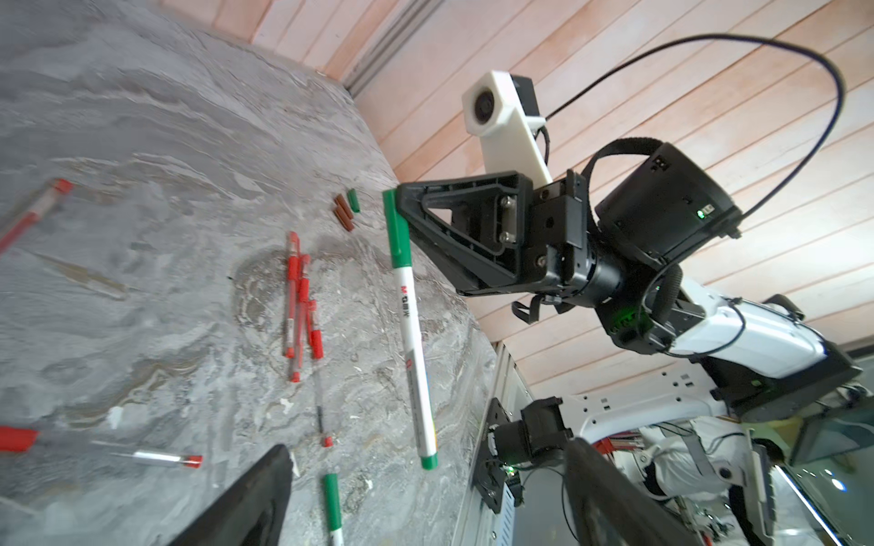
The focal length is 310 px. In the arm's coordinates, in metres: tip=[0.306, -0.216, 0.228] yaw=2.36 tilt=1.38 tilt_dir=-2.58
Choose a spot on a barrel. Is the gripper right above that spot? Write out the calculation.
Barrel: pixel (415, 354)
Spot straight below the gripper: below the image
Gap right in the image ≈ 0.022 m
Gap up in the image ≈ 0.059 m
Image right, in the arm's axes = (cos(yaw), sin(yaw)) = (cos(2.36), sin(2.36)) = (-0.710, 0.704)
Image up, in the arm's axes = (-sin(yaw), cos(yaw)) = (-0.704, -0.710)
Move = gap right × image right + gap up × image up = 0.022 × (-0.710, 0.704) + 0.059 × (-0.704, -0.710) = (-0.057, -0.026) m
New position = tip + move = (0.306, -0.216) + (-0.057, -0.026) = (0.249, -0.242) m
Distance to move = √((-0.057)² + (-0.026)²) = 0.063 m
Lined up (within 0.02 m)? 0.063 ≥ 0.02, so no
